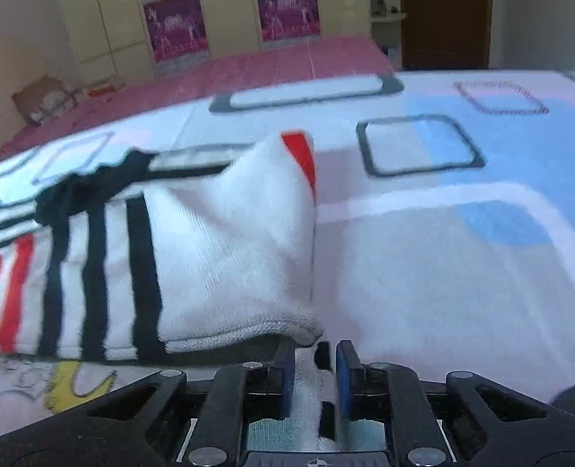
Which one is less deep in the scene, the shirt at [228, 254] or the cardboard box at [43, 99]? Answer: the shirt
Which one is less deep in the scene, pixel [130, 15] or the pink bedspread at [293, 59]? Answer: the pink bedspread at [293, 59]
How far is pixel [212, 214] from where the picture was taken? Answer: 0.266 metres
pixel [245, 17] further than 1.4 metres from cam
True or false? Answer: true
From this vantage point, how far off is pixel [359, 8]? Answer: 2.134 metres
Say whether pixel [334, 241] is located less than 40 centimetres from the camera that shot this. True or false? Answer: true
